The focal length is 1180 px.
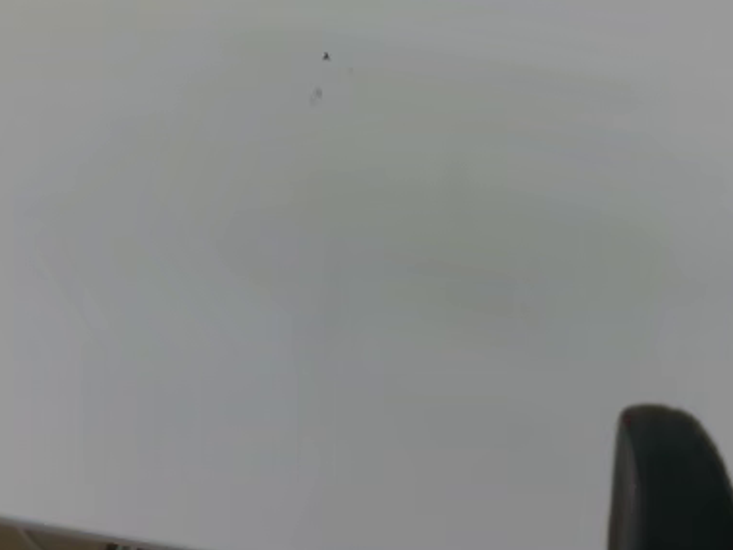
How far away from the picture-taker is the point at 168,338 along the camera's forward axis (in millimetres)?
505

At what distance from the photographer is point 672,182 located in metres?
0.531

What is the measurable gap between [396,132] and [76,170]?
0.147 meters

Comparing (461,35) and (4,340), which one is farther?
(461,35)

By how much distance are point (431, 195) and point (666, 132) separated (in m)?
0.114

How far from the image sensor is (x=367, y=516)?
47.3 centimetres

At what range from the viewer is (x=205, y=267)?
0.518 meters

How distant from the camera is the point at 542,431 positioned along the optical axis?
0.485 meters

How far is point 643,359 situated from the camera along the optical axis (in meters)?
0.497

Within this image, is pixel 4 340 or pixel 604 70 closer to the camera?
pixel 4 340

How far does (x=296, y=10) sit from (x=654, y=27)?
0.174 metres

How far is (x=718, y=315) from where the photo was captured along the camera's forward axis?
50.4cm

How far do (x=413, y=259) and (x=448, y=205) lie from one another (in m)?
0.031

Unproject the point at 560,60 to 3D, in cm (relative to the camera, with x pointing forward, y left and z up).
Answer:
(55.9, -9.3, 10.3)

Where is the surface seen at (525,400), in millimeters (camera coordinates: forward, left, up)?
(491, -66, -52)

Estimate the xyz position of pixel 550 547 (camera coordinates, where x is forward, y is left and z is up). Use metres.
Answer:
(0.466, -0.072, -0.106)

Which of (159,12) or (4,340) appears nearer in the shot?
(4,340)

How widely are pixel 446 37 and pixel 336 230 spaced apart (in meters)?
0.116

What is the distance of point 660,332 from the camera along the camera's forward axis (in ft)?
1.645

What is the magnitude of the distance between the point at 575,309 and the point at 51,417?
0.732 feet

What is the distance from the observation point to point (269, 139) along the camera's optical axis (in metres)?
0.544
